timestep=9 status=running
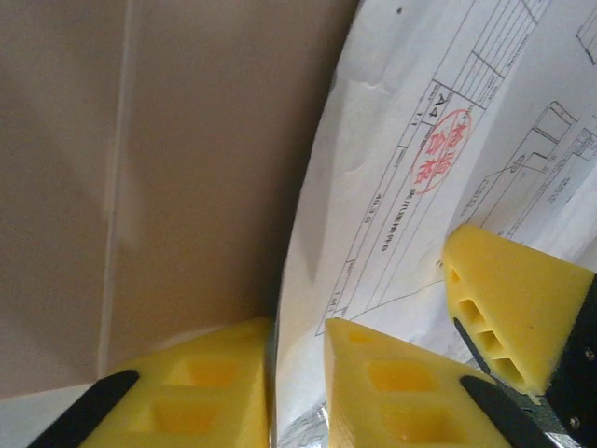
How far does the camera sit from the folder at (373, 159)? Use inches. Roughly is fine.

3 inches

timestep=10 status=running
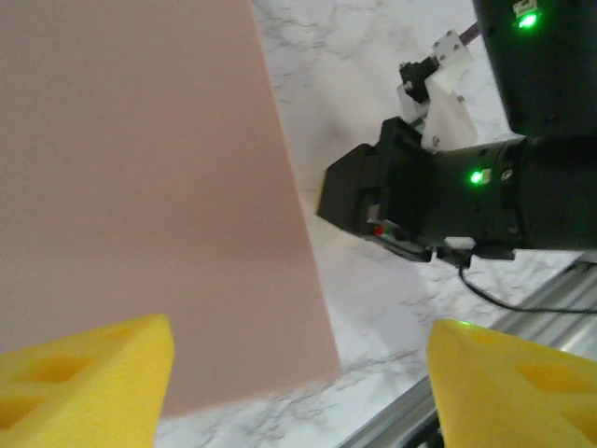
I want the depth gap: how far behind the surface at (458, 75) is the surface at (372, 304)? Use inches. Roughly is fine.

4 inches

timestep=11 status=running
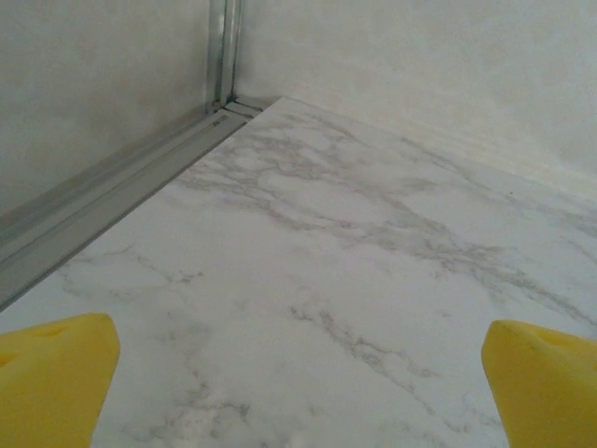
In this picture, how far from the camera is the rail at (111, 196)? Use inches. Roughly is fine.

12 inches

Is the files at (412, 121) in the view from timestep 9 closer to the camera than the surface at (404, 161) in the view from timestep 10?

Yes

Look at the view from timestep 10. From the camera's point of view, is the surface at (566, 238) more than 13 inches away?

No

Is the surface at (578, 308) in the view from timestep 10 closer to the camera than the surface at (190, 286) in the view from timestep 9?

No

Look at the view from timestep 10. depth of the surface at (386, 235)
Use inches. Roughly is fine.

8 inches

